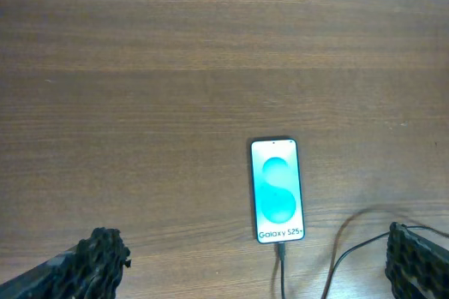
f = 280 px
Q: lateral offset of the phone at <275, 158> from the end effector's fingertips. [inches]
right: 1.1 inches

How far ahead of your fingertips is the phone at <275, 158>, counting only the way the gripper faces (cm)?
approximately 31.7 centimeters

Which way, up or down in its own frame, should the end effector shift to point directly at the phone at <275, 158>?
down

